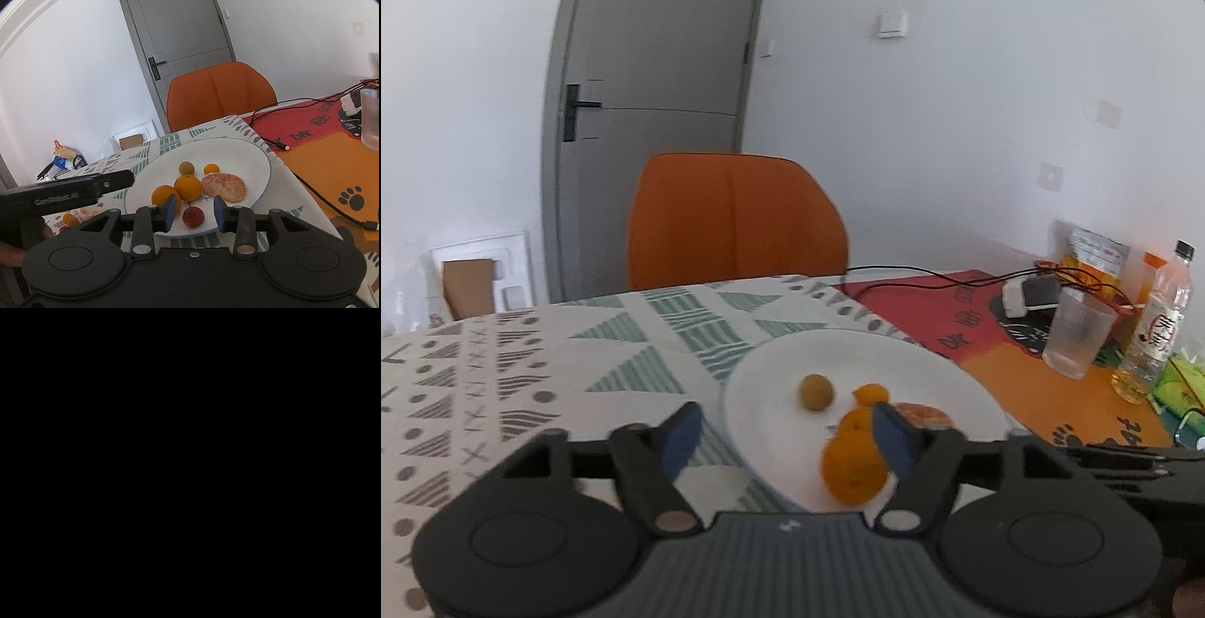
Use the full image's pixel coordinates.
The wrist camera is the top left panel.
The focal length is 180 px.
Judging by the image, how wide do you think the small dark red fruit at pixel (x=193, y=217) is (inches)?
1.0 inches.

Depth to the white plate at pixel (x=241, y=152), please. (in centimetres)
26.6 centimetres.

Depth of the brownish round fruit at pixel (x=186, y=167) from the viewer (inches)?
11.2 inches.

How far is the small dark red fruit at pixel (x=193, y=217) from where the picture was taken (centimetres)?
19.2 centimetres.

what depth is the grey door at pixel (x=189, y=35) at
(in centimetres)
136.5 centimetres.

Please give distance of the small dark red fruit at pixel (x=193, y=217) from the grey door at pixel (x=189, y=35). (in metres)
1.670 metres.

